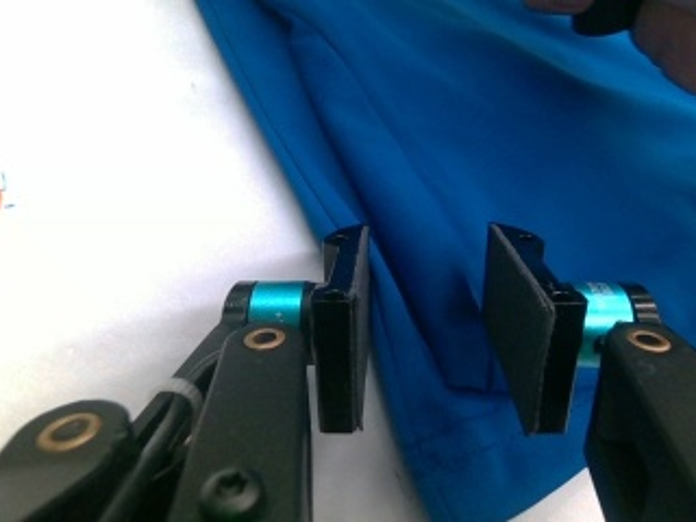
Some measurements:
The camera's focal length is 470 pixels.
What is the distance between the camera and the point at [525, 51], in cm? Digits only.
16.7
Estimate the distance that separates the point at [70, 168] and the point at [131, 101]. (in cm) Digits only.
2.5
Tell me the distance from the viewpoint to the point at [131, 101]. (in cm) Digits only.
12.5
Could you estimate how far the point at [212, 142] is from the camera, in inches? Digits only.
4.9
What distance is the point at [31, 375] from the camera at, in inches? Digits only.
3.6
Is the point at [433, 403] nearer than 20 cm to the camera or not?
yes
